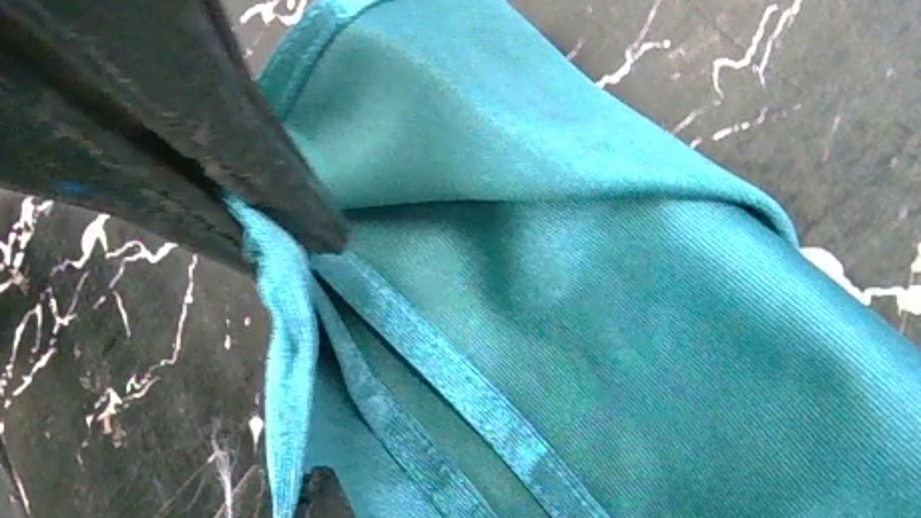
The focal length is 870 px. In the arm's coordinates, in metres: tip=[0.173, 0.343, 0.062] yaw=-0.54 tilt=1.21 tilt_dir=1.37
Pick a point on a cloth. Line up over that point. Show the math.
Cloth: at (629, 424)
Where the gripper would land: (390, 495)
Offset right in the image ≈ 0.045 m
Offset up in the image ≈ 0.011 m
Image right, in the arm's axes = (cos(yaw), sin(yaw)) = (cos(-0.54), sin(-0.54)) = (0.858, -0.514)
Image up, in the arm's axes = (-sin(yaw), cos(yaw)) = (0.514, 0.858)
Move = offset right * image right + offset up * image up = 0.045 * (0.858, -0.514) + 0.011 * (0.514, 0.858) = (0.044, -0.014) m
Target = tip + move = (0.173, 0.343) + (0.044, -0.014) = (0.217, 0.329) m
Length of the move = sqrt(0.044^2 + (-0.014)^2) = 0.046 m
Lined up to begin with (within 0.02 m)? 0.046 >= 0.02, so no
